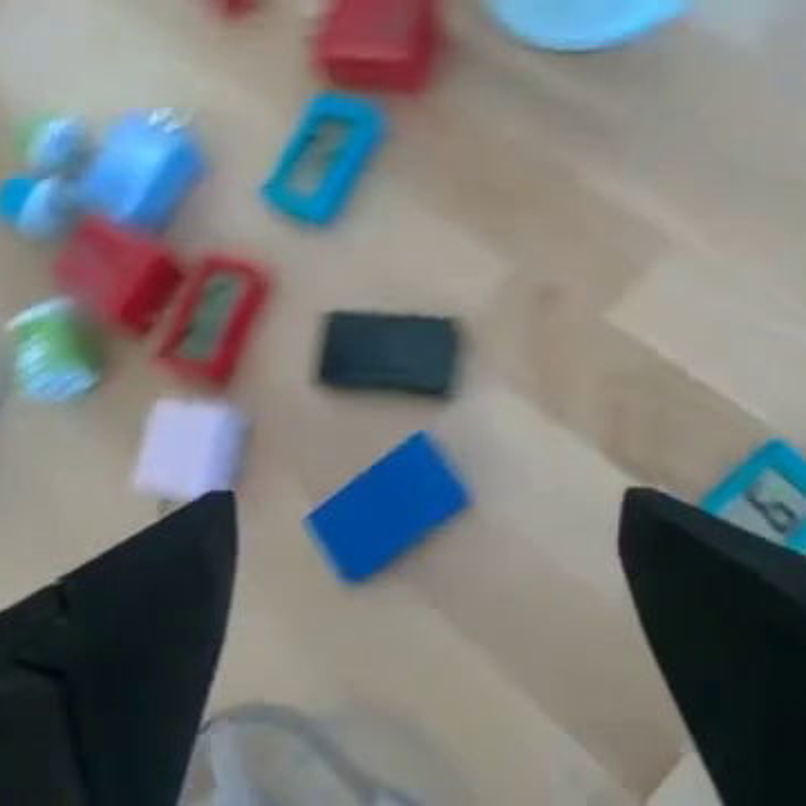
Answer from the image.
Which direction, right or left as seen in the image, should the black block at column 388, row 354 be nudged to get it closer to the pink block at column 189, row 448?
left

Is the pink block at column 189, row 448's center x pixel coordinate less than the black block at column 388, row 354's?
yes

